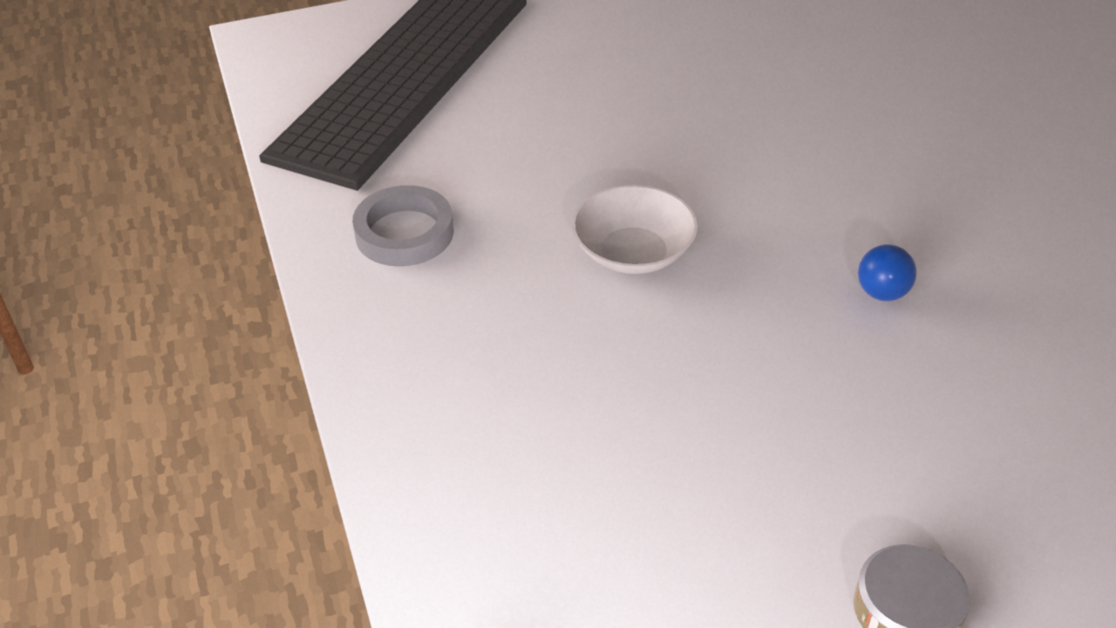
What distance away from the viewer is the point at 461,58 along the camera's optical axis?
154.0 cm

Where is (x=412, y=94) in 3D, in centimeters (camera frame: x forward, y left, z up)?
(148.1, 17.4, 26.3)

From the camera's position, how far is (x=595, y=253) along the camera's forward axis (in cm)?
128.0

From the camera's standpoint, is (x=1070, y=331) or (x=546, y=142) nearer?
(x=1070, y=331)

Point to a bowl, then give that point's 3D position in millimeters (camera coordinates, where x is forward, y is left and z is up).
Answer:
(634, 228), at (1319, -82, 92)

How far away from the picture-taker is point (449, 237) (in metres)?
1.307

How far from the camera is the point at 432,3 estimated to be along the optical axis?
5.353ft

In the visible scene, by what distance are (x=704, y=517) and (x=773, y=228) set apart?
1.289 feet

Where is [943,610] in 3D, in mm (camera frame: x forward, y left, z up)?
(946, -296, -227)

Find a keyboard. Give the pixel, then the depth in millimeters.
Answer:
(389, 90), 1488 millimeters

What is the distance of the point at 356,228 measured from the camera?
4.249 feet

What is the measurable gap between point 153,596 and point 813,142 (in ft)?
4.051

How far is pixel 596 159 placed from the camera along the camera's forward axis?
1413 mm

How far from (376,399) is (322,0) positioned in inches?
90.03

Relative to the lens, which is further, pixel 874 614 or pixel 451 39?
pixel 451 39

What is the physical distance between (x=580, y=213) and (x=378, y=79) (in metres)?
0.370

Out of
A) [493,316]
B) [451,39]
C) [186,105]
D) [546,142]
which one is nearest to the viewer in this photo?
[493,316]

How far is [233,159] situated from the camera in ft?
8.959

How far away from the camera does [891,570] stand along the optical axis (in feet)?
3.187
